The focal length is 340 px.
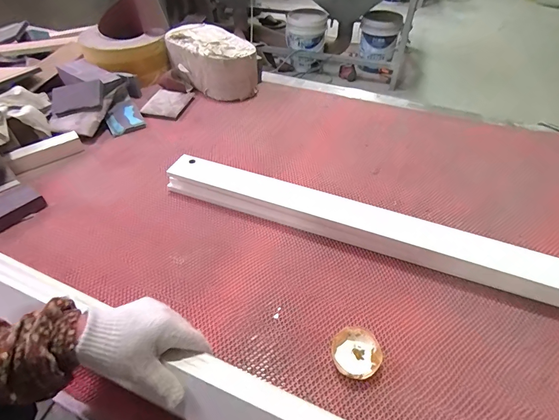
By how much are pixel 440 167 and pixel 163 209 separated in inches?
22.48

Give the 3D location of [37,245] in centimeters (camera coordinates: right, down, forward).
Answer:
(-41.0, 6.0, 58.3)

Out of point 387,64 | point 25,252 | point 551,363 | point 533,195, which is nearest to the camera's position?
point 551,363

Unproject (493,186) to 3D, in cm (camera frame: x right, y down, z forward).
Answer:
(42.9, -4.7, 68.9)

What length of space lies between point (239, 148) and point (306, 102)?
25.4 cm

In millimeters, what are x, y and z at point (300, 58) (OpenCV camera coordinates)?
(148, -1070, 2426)

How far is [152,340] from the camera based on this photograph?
1.235 feet

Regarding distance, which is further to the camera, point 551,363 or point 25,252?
point 25,252

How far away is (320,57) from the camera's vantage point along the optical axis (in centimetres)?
242.5

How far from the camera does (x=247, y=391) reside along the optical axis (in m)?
0.373

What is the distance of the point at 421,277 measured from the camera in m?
0.545

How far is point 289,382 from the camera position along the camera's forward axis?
445mm

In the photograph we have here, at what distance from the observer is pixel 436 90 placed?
91.11 inches

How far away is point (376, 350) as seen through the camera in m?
0.460

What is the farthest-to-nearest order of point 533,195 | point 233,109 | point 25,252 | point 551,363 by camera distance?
point 233,109, point 533,195, point 25,252, point 551,363

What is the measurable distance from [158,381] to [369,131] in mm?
668

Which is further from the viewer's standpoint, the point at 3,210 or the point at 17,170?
the point at 17,170

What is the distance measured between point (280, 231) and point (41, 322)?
0.364 meters

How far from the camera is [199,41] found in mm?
915

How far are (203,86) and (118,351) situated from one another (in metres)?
0.740

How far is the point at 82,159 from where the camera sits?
758mm

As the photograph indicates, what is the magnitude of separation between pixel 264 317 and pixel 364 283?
16.8 cm
